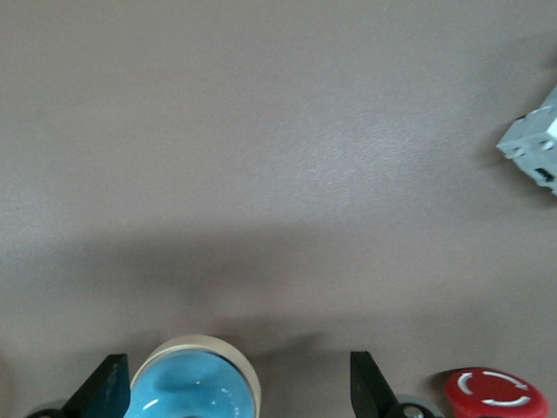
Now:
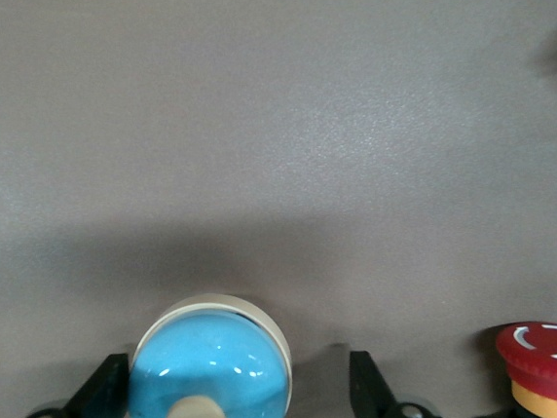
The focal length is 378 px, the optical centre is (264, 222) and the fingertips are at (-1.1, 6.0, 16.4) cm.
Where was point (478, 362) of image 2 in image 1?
[434, 399]
